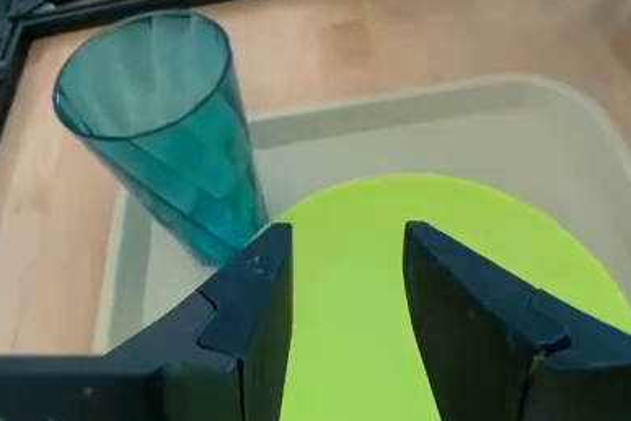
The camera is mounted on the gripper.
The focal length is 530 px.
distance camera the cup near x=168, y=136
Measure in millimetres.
approx. 242 millimetres
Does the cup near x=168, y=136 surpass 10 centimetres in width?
no
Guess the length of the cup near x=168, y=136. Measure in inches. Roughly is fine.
approx. 5 inches
